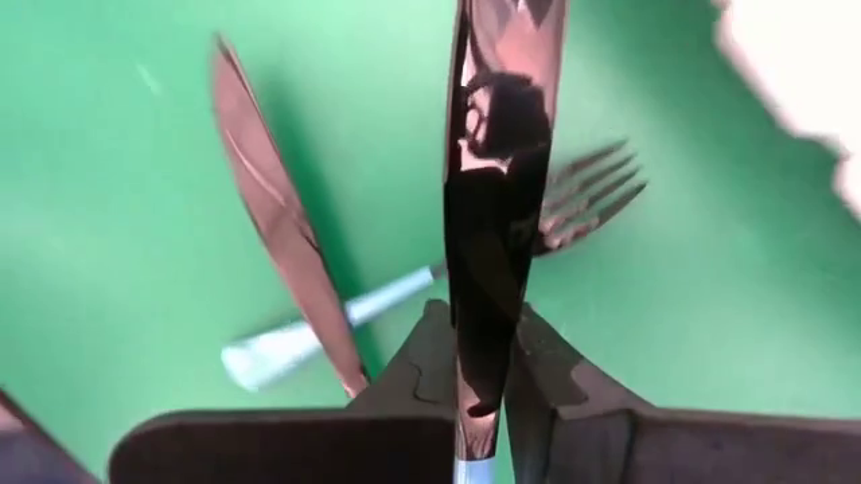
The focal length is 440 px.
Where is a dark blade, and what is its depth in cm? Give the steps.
Location: (273, 203)
Opposite edges: (257, 230), (303, 210)
Size in pixels = sqrt((303 - 257)^2 + (230 - 210)^2) = 50 px
Actual size ≈ 1.8 cm
Distance from the camera = focal length * actual size / size in pixels = 440 * 1.8 / 50 = 15.8 cm
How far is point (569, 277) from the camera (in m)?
0.159
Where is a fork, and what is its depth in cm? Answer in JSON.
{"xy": [261, 356], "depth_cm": 17.6}
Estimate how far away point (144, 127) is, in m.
0.171
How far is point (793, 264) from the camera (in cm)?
14.7
